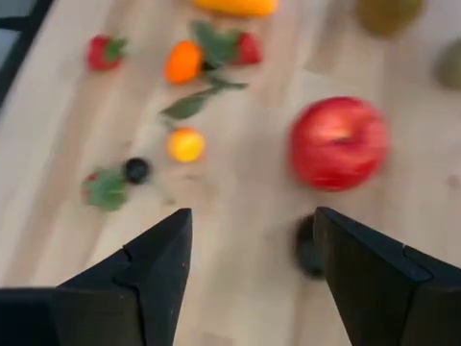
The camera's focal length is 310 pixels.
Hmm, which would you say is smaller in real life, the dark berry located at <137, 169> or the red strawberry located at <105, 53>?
dark berry
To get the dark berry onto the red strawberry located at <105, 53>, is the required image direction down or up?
up
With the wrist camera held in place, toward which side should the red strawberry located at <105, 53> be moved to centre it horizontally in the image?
right
